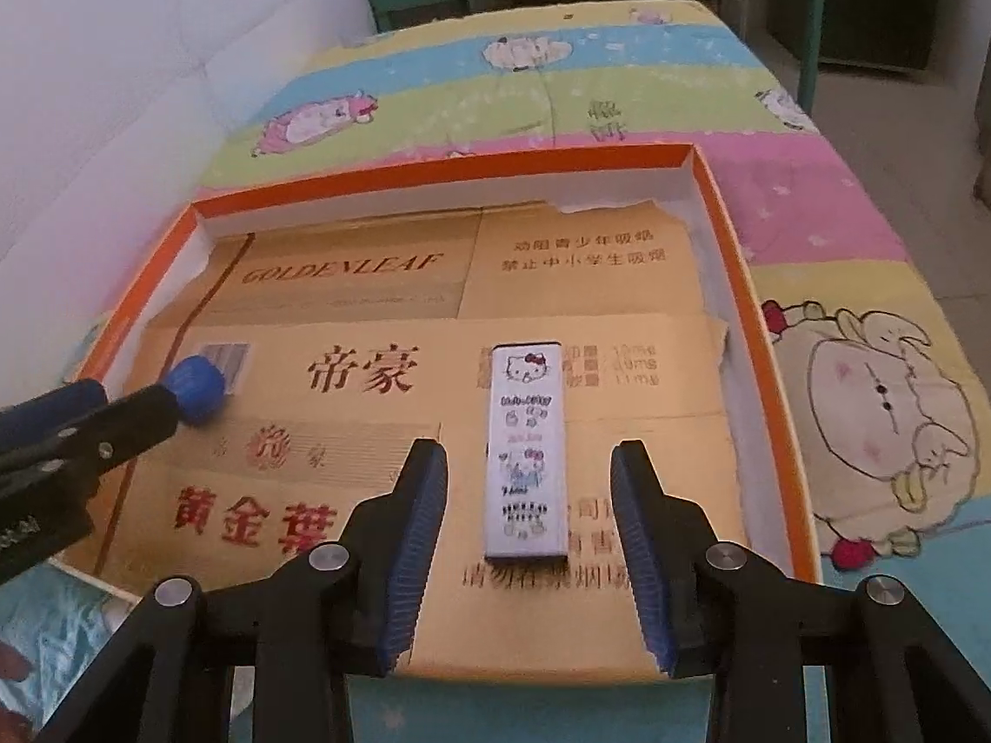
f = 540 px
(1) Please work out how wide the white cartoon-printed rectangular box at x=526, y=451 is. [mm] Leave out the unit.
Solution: 26
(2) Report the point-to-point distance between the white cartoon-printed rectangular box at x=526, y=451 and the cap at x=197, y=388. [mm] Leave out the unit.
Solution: 145
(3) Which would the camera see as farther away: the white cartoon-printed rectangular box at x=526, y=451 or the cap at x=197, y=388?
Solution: cap
